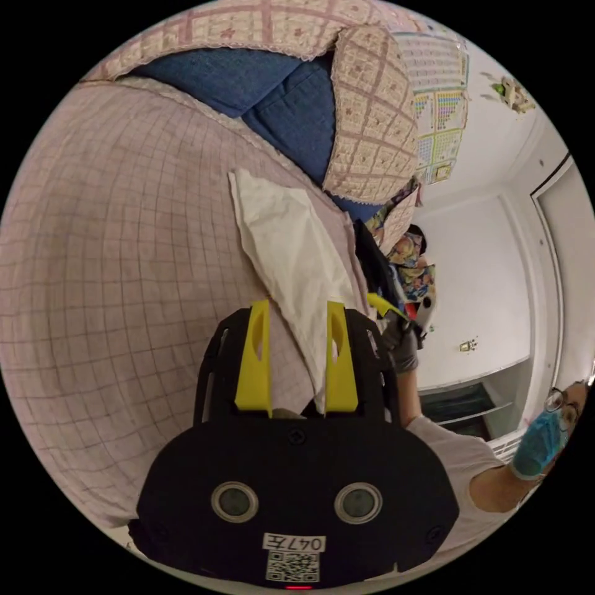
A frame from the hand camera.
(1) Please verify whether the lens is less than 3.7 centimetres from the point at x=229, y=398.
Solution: No.
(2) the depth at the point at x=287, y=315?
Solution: Around 27 centimetres.
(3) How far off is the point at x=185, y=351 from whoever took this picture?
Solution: Around 13 centimetres.
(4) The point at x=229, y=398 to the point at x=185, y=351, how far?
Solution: Around 11 centimetres.
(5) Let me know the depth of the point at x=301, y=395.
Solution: Around 26 centimetres.
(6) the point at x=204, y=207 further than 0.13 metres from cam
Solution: Yes.
